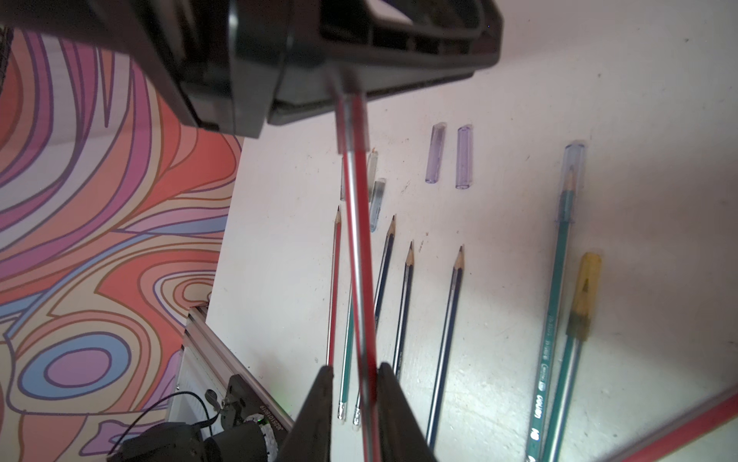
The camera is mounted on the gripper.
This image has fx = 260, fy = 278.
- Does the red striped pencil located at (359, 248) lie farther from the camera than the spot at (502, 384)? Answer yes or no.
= no
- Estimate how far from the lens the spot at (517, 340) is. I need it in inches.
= 7.0
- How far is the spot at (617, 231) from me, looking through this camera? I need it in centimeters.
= 15.5
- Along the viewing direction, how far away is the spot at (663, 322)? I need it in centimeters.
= 13.9
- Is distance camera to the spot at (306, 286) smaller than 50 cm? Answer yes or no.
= yes
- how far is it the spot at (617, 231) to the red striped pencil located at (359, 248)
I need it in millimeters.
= 174
